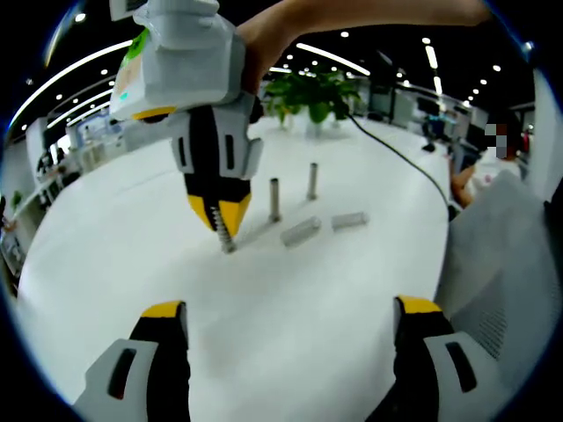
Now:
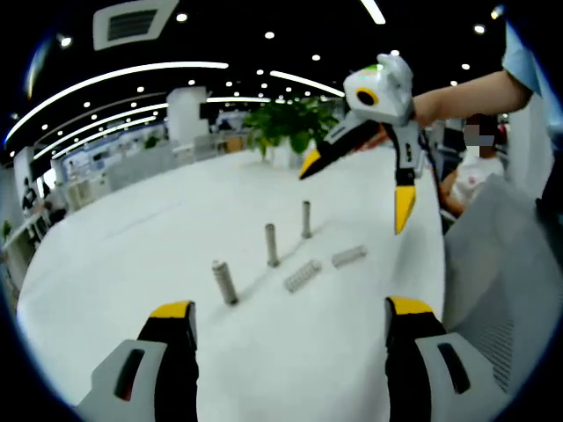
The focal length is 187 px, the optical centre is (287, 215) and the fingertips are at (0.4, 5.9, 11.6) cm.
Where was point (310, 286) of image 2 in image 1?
[307, 244]
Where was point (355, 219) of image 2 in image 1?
[362, 188]
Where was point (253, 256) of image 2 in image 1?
[256, 210]
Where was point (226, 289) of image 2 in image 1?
[225, 237]
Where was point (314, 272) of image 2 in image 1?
[313, 230]
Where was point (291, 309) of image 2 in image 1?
[287, 265]
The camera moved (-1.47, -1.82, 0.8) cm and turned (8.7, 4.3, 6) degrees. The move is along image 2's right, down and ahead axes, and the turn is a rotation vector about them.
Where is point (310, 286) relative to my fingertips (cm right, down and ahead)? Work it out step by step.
Same point in image 1: (307, 244)
Lens distortion: too large to triangulate
Estimated depth ≈ 20.2 cm
Right of the camera ≈ 2.7 cm
Down from the camera ≈ 8.1 cm
From the fingertips = (right, down, depth) - fingertips = (2.7, 8.1, 20.2) - (0.4, 5.9, 11.6) = (2.3, 2.2, 8.6) cm
Between the fingers? no
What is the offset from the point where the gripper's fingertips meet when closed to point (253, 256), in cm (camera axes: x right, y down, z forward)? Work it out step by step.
Same point in image 1: (256, 210)
Lens distortion: too large to triangulate
Estimated depth ≈ 25.4 cm
Right of the camera ≈ -4.7 cm
Down from the camera ≈ 5.7 cm
From the fingertips = (right, down, depth) - fingertips = (-4.7, 5.7, 25.4) - (0.4, 5.9, 11.6) = (-5.1, -0.2, 13.8) cm
Between the fingers? no
